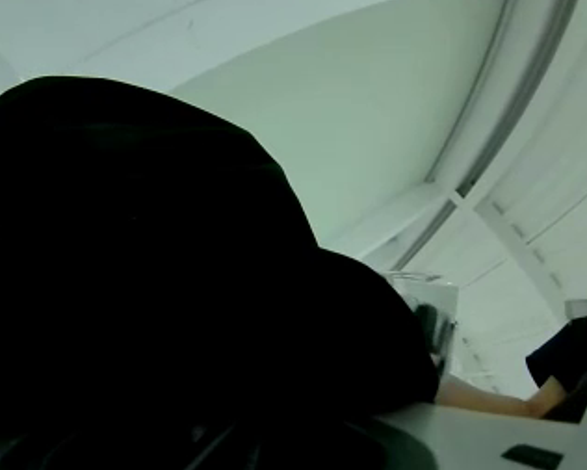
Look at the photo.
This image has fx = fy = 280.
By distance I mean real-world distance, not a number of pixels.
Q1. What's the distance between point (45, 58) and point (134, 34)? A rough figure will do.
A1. 11 centimeters

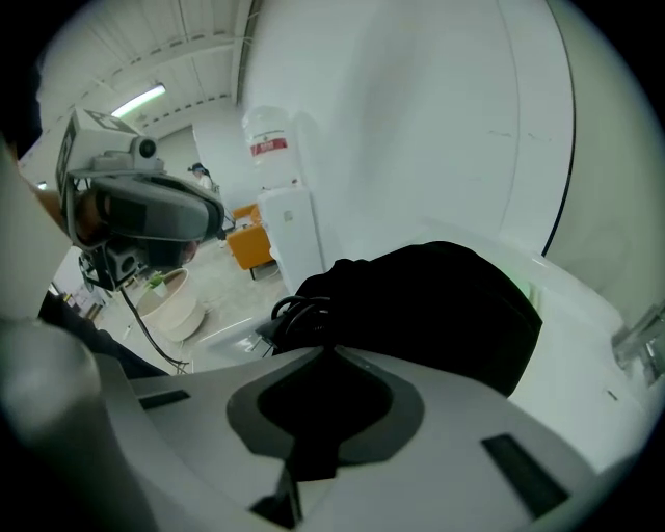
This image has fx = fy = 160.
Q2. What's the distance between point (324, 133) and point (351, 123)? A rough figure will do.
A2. 18 centimeters

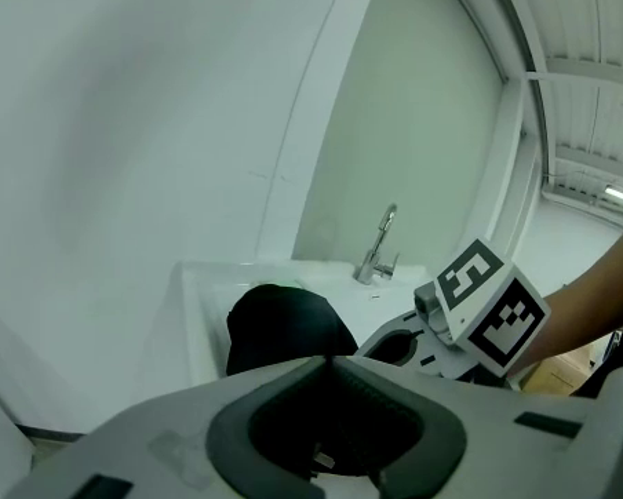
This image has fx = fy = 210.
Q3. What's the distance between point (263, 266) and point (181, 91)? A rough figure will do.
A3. 40 centimeters

